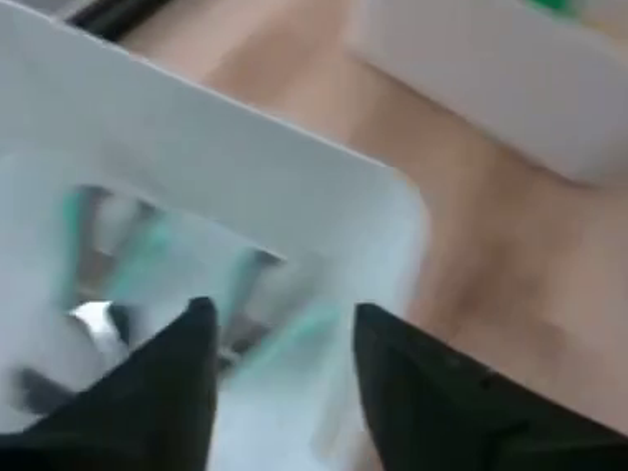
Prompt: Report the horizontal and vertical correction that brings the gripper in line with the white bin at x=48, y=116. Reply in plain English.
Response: Needs 3.9 inches to the left and 0.8 inches up to point at the white bin at x=48, y=116.

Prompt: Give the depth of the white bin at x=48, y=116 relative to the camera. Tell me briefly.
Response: Estimated at 9.8 inches.

